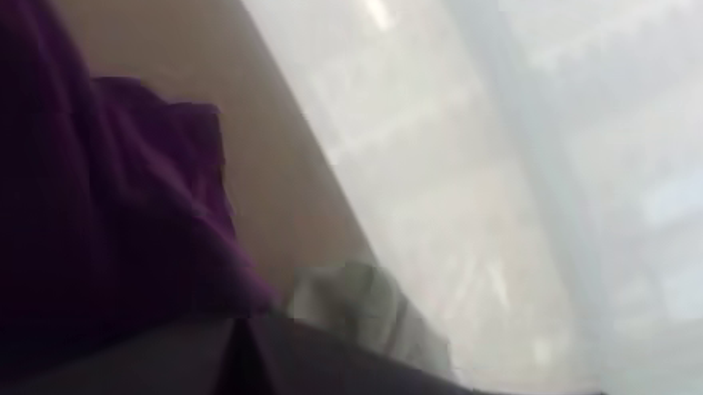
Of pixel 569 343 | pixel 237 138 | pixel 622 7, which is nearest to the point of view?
pixel 237 138

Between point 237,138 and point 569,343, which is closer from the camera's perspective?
point 237,138

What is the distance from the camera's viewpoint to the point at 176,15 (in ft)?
1.387

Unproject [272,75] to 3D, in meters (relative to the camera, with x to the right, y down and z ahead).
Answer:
(-0.075, -0.117, 0.516)

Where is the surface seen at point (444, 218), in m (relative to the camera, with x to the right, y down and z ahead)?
(0.132, 0.029, 0.768)

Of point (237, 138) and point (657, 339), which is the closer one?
point (237, 138)

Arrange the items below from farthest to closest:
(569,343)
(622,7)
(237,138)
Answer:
(569,343) → (622,7) → (237,138)

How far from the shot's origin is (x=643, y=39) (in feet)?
1.886

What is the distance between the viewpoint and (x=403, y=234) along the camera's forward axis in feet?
2.622

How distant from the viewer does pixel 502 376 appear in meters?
0.810

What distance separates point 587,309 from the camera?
72.1cm

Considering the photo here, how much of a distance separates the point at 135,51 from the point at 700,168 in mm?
650

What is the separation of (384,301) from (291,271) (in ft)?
0.269

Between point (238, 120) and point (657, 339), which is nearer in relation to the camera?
point (238, 120)

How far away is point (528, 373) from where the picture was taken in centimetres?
79.0

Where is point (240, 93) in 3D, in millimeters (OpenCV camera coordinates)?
(-95, -91, 465)

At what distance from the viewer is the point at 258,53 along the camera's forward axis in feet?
1.664

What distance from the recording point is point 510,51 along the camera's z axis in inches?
25.65

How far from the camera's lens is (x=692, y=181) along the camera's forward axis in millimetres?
603

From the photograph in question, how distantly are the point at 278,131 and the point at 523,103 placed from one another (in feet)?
1.117

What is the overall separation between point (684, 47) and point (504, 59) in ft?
0.780

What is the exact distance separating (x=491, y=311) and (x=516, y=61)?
0.356 m

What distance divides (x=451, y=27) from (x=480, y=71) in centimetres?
6.5
